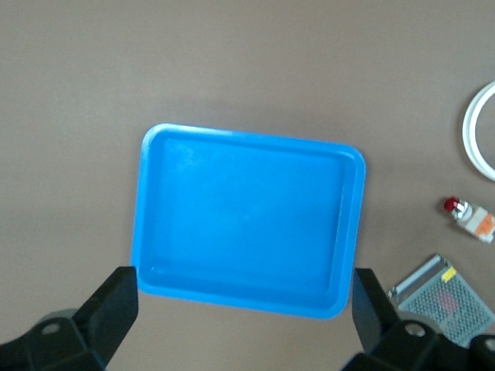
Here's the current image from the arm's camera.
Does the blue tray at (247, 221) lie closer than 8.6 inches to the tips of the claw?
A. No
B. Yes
A.

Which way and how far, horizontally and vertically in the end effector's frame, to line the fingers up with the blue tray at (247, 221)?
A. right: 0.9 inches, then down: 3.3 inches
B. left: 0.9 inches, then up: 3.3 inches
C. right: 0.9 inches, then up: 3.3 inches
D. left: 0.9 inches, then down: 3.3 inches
D.

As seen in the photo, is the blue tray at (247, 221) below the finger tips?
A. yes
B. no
B.

